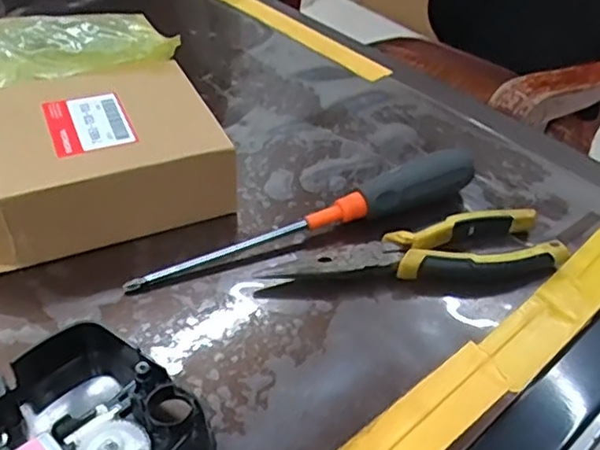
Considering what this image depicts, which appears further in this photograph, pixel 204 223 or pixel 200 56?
pixel 200 56

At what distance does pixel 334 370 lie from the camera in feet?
1.138

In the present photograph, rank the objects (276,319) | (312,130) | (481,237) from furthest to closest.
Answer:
(312,130) → (481,237) → (276,319)

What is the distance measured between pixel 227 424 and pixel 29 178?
18.8 centimetres

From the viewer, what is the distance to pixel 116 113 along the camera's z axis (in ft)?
1.439

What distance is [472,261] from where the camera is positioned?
0.394 m

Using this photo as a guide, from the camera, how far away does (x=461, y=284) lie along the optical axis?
1.303 ft

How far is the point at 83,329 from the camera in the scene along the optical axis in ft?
1.072

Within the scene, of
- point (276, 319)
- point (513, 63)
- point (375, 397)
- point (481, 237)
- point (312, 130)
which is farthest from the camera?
point (513, 63)

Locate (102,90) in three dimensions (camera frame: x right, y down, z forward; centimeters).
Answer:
(-14.4, -9.9, 46.0)

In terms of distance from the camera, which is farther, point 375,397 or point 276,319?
point 276,319

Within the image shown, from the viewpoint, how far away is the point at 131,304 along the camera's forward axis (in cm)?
37.8

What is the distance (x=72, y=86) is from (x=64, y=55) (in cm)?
10.9

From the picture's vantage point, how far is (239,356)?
13.88 inches

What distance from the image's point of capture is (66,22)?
0.572 meters

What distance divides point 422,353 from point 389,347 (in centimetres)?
1.9

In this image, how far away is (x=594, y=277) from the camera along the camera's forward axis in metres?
0.416

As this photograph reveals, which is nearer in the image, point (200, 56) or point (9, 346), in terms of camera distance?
point (9, 346)

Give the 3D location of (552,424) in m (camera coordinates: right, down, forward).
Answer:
(0.140, 0.111, 0.349)

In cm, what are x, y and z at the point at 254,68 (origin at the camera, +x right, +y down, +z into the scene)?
(-4.4, -15.2, 60.9)

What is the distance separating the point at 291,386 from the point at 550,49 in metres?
1.241

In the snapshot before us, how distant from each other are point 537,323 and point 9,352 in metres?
0.306

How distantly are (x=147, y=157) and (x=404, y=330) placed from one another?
0.192 metres
